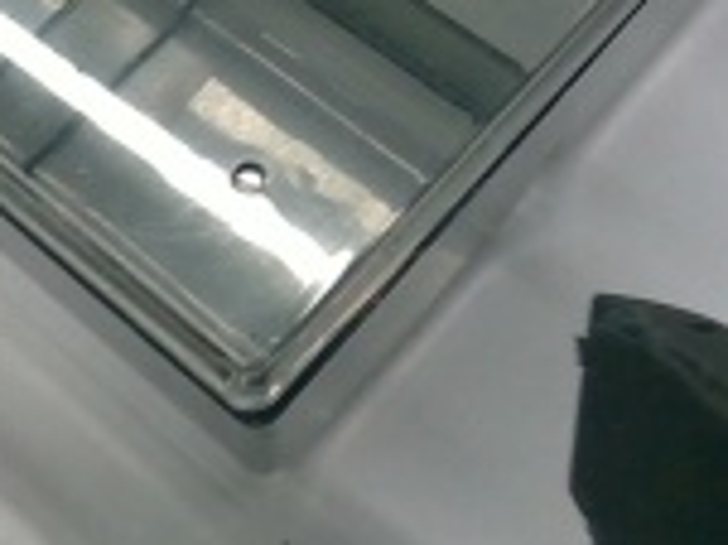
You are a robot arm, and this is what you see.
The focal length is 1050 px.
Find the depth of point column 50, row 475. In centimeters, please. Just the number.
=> 14.3
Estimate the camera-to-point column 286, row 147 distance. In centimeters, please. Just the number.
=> 16.4
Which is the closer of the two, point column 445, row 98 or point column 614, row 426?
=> point column 614, row 426
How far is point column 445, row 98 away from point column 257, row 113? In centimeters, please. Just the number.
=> 2.9
